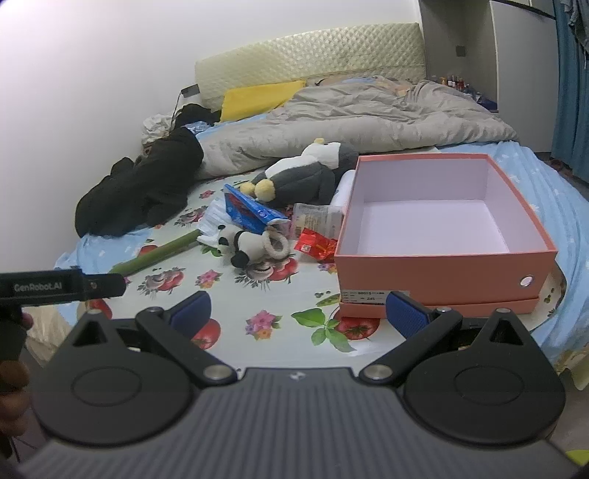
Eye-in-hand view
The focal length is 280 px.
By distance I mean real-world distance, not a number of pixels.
I want to know how far pixel (474, 190) is from pixel (211, 179). Reply in plain English.
A string stretched from pixel (474, 190) to pixel (211, 179) would measure 0.86 metres.
If I'm looking through this camera, how far away is pixel (211, 179)? Reply in plain English.
Pixel (211, 179) appears at a camera distance of 0.98 metres.
Camera-to-panda plush at (241, 241) range? Reply in plain English.
The depth of the panda plush at (241, 241) is 0.53 metres.
For pixel (265, 55) and the empty orange box at (447, 259), which is farther from the camera? Reply in plain English.
Looking at pixel (265, 55) and the empty orange box at (447, 259), the one further back is pixel (265, 55).
Please tell me the depth of pixel (474, 190) as seen from the camera. Reply in plain English.
Pixel (474, 190) appears at a camera distance of 0.54 metres.
Would pixel (352, 81) be farther from the viewpoint than pixel (450, 57)? True or false?
false
